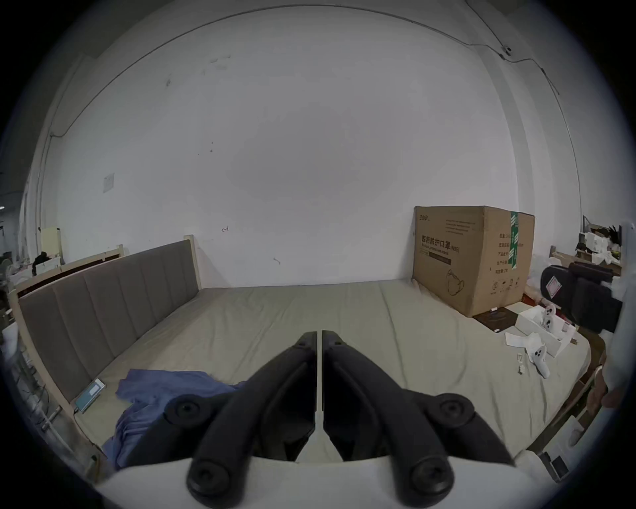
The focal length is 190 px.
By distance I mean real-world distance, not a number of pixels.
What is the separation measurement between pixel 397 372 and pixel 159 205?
1.69 meters

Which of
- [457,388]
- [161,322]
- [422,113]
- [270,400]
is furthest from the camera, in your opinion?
[422,113]

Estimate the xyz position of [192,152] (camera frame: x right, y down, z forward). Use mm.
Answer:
(-872, -715, 986)

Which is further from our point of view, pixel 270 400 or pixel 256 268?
pixel 256 268

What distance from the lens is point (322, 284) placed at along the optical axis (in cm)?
118.2

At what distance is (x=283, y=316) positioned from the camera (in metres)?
0.81

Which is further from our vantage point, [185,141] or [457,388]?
[185,141]

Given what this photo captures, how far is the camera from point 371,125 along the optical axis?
3.257 ft

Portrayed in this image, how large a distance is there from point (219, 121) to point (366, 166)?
103.6 cm

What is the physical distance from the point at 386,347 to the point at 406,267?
0.78 meters

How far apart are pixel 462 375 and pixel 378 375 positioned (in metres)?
0.58

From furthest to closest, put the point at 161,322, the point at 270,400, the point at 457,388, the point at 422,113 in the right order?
the point at 422,113
the point at 161,322
the point at 457,388
the point at 270,400

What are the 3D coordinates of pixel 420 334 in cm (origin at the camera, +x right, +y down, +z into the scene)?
(38.2, 29.7, 60.2)

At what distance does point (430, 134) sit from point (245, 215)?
1.38m

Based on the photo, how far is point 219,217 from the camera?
3.593 feet

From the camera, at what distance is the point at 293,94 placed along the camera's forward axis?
0.93 metres

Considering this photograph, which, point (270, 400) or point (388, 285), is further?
point (388, 285)

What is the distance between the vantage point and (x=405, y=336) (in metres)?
0.60

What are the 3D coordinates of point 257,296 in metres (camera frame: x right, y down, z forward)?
(-0.347, 0.234, 1.020)

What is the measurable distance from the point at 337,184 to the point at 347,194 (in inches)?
3.47

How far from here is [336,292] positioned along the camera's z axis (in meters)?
1.04

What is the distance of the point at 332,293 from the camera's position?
3.428ft

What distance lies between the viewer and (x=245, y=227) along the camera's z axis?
1117 mm
